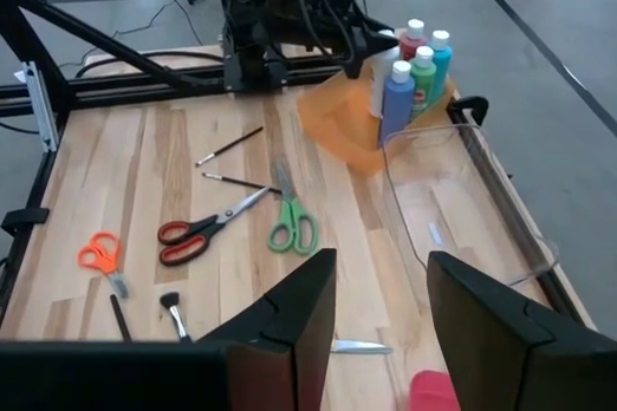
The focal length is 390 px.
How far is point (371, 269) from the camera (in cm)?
55.9
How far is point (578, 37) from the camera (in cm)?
261.7
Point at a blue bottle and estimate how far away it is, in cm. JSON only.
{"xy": [401, 85], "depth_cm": 59.4}
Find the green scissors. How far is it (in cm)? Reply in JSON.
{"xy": [296, 220], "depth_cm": 59.9}
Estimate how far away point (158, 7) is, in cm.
257.2
